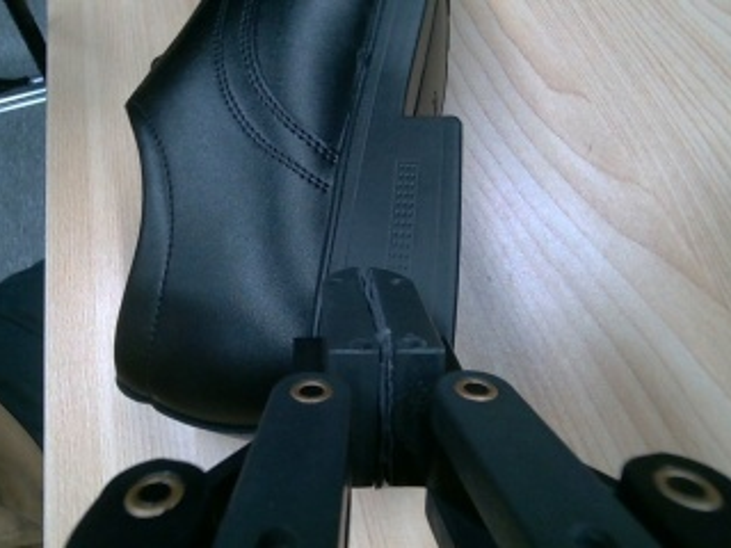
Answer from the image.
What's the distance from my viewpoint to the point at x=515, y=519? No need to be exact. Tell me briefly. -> Around 5 cm.
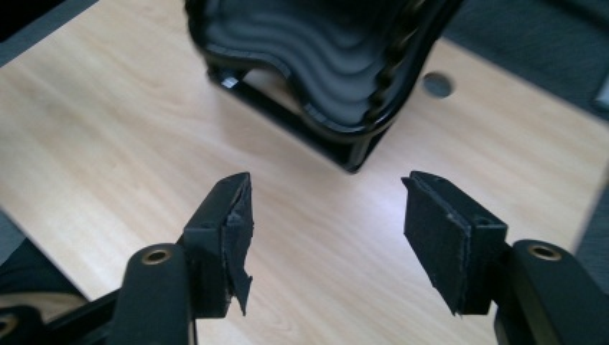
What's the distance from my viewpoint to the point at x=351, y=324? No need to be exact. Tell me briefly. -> Around 35 cm.
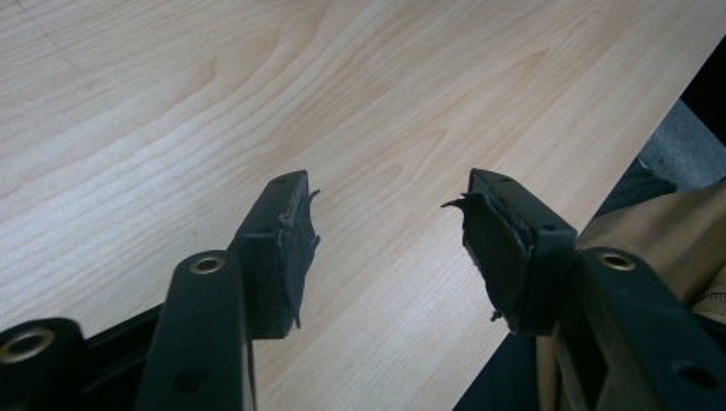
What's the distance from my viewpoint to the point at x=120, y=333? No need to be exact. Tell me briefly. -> Around 7 cm.
